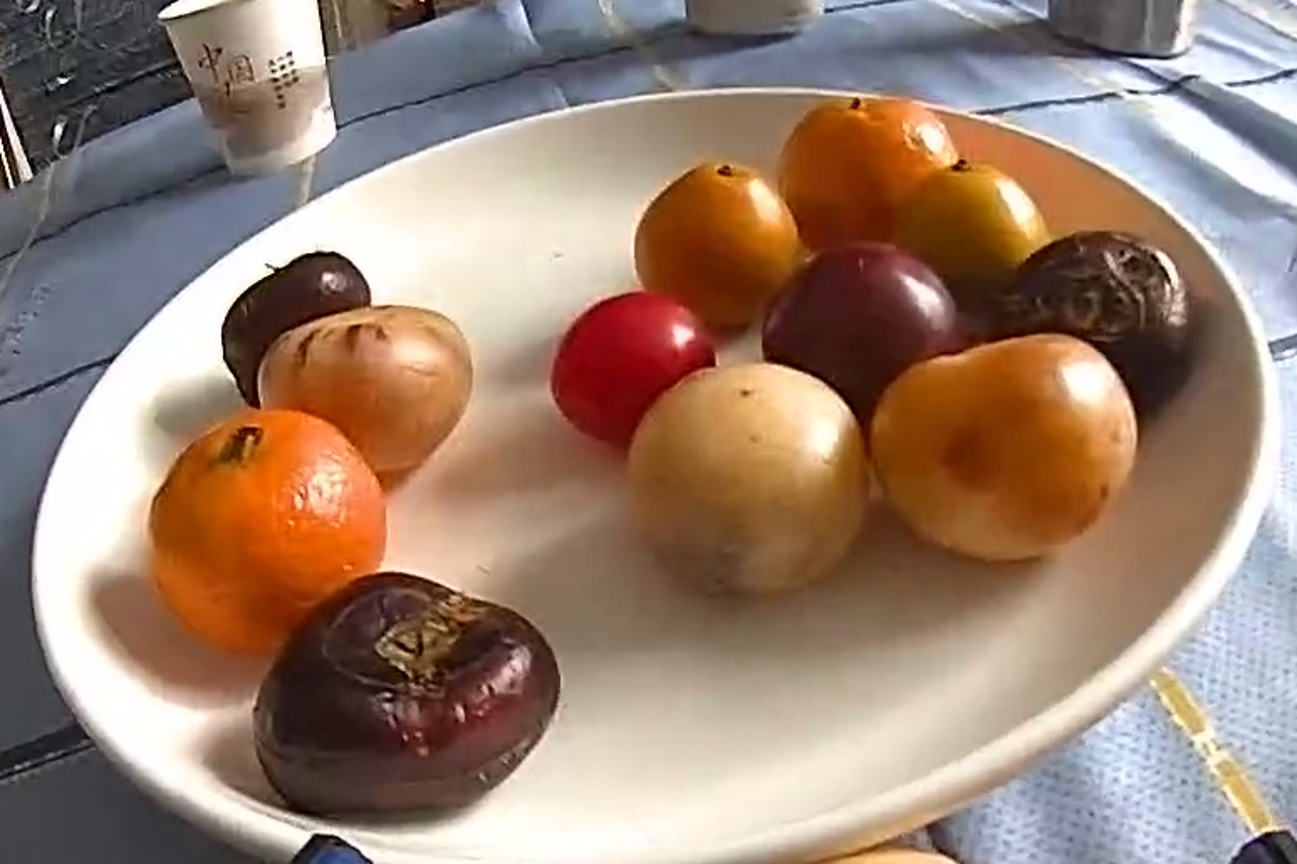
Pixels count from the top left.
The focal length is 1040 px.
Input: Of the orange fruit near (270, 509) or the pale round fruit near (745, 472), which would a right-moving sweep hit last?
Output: the pale round fruit
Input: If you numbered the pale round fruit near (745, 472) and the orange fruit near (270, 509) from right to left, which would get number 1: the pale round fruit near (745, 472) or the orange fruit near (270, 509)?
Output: the pale round fruit
